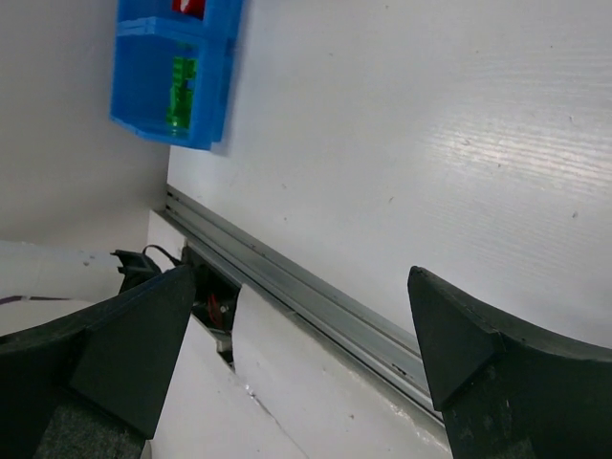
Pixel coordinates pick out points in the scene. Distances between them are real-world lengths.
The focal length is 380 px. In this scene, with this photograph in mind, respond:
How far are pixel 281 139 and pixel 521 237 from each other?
0.30 metres

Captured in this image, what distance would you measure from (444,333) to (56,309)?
0.86 metres

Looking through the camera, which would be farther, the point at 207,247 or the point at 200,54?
the point at 207,247

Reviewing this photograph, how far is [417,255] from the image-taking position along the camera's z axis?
0.32 metres

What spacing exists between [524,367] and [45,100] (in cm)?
80.4

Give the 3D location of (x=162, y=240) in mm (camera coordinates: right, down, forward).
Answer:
(-314, 28, 772)

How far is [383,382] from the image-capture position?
361 millimetres

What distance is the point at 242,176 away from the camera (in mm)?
541

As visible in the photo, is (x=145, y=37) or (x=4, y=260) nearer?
(x=4, y=260)

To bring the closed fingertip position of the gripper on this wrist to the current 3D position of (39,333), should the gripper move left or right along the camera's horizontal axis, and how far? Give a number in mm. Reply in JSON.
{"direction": "left", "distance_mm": 54}

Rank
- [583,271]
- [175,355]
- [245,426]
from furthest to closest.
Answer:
[245,426] → [583,271] → [175,355]

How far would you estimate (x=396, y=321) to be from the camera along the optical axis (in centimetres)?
34.3

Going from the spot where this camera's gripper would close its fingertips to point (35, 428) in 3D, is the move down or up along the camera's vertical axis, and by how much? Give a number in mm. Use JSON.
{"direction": "down", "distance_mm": 17}

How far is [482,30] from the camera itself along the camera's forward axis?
0.912ft

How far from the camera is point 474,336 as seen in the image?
8.7cm

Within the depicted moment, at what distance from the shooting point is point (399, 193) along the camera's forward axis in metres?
0.34

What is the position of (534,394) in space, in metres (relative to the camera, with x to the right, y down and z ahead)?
(0.038, 0.029, 0.064)

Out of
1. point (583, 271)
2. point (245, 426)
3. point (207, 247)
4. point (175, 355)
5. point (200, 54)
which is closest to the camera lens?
point (175, 355)

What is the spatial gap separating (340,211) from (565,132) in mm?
209

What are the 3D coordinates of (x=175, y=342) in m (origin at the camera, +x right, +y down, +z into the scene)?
(-0.048, 0.040, 0.129)

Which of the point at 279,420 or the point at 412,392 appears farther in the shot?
the point at 279,420

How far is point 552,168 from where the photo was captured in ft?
0.80

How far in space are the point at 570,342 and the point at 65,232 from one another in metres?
0.84

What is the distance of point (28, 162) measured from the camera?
0.65 m

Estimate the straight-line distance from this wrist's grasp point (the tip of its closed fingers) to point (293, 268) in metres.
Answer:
0.31

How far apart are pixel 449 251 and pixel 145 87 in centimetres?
62.5

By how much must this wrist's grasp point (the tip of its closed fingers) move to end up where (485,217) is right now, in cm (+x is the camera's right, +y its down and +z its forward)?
(13.3, -2.6, 13.0)
